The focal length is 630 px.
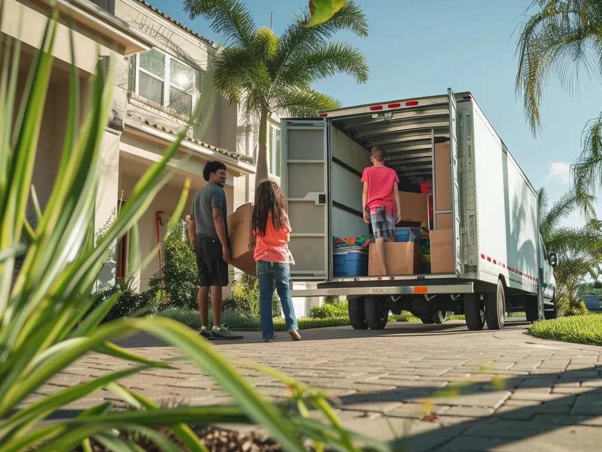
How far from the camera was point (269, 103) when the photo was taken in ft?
63.9

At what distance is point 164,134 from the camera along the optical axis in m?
14.5

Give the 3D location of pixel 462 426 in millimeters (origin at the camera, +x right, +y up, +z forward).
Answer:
(626, -772, 2404)

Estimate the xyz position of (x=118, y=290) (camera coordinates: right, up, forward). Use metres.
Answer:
(-0.61, -0.22, 2.15)

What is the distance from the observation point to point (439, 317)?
15.2 m

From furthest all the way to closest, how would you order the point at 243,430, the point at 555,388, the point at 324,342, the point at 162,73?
1. the point at 162,73
2. the point at 324,342
3. the point at 555,388
4. the point at 243,430

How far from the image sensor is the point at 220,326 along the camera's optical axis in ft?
25.4

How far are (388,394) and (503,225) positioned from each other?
8362mm

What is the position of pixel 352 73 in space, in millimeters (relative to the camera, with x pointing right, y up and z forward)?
(1616, 4795, 19618)

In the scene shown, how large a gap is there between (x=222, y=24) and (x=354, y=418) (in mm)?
18401

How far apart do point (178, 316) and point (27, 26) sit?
517 centimetres

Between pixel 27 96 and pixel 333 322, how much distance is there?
12.6 m

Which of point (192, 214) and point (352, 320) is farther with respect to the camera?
point (352, 320)

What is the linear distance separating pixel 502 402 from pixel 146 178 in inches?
80.1

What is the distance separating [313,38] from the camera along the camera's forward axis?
63.0 feet

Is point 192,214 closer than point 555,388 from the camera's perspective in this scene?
No

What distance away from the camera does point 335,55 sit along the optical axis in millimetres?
19157

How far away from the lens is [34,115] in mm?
1535

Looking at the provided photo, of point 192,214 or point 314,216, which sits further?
point 314,216

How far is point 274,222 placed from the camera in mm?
7061

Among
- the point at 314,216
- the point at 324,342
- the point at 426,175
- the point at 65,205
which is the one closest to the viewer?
the point at 65,205

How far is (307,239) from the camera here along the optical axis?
10008 millimetres

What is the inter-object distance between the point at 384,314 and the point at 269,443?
29.7 feet
